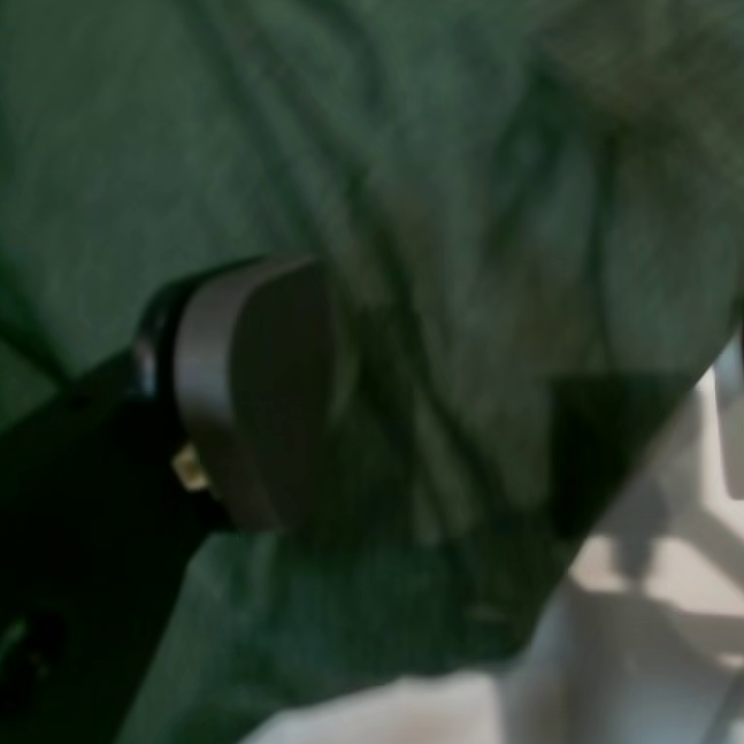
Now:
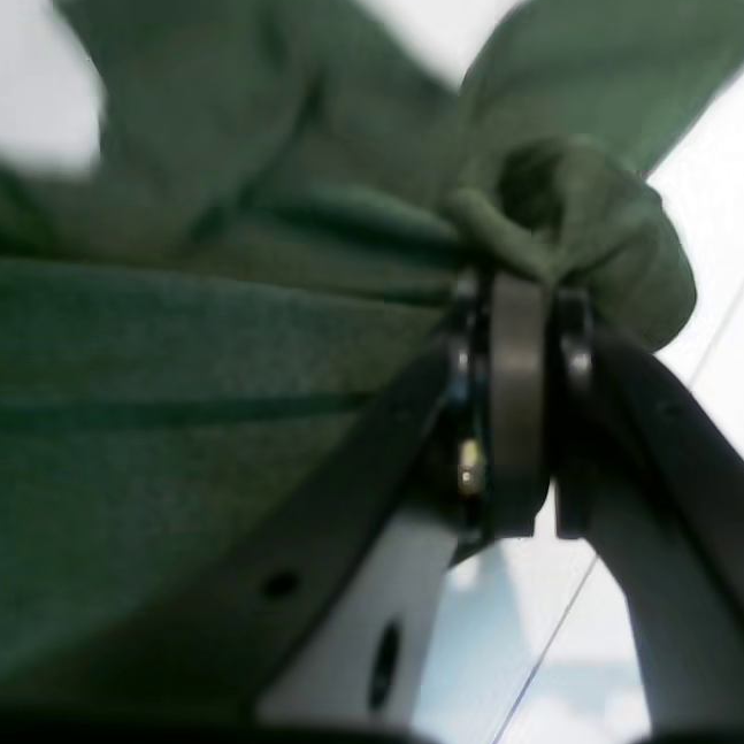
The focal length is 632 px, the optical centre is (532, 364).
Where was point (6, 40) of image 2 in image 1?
out of view
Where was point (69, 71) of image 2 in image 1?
out of view
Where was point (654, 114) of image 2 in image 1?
out of view
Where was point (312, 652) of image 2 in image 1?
on the gripper
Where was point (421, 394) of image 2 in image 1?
on the gripper
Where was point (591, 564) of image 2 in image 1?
out of view
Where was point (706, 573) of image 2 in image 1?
on the gripper
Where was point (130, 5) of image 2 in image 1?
out of view
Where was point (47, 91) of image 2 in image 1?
out of view
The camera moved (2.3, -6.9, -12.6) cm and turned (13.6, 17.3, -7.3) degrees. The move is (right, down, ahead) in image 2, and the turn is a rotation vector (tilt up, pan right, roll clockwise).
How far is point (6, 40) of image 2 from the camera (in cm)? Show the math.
Same point in image 1: out of view, so can't triangulate
Depth ≈ 31.2 cm
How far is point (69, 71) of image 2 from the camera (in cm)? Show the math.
Same point in image 1: out of view, so can't triangulate
Depth ≈ 31.1 cm
